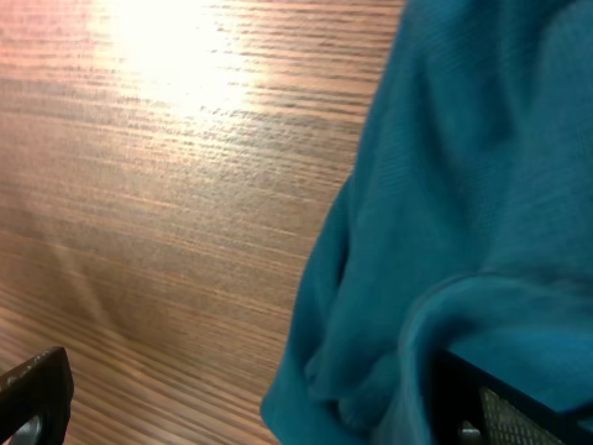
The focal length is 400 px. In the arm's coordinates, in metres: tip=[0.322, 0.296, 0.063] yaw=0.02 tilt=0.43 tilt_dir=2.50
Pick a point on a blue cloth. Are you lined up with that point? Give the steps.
Blue cloth: pixel (483, 258)
Where the gripper would land: (314, 283)
Offset right in the picture ≈ 0.056 m
Offset up in the picture ≈ 0.017 m
Picture right, in the arm's axes = (cos(yaw), sin(yaw)) = (cos(0.02), sin(0.02)) = (1.000, 0.020)
Picture up, in the arm's axes = (-sin(yaw), cos(yaw)) = (-0.020, 1.000)
Move = offset right · picture right + offset up · picture up = 0.056 · (1.000, 0.020) + 0.017 · (-0.020, 1.000) = (0.056, 0.018) m
Target = tip + move = (0.322, 0.296) + (0.056, 0.018) = (0.378, 0.314) m
Distance to move = √(0.056² + 0.018²) = 0.059 m
Lined up (within 0.02 m)? 0.059 ≥ 0.02, so no
